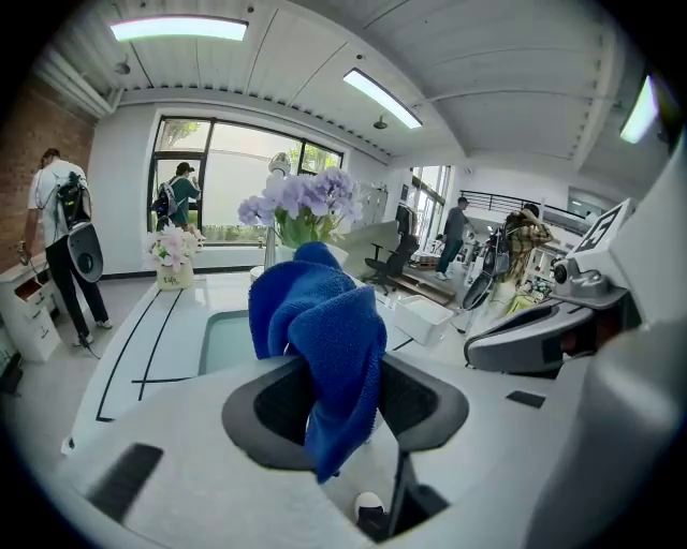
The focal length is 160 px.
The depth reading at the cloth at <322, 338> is 7 centimeters.
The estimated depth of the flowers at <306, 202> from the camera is 17 centimeters.
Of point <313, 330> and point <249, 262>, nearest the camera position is point <313, 330>.
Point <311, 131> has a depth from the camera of 241 centimeters.
